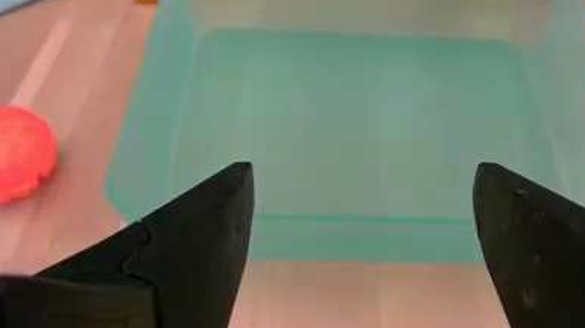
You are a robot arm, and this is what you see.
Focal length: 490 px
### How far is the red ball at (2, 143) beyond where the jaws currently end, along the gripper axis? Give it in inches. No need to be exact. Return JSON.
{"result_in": 5}

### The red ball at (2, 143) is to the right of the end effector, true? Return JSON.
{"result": false}

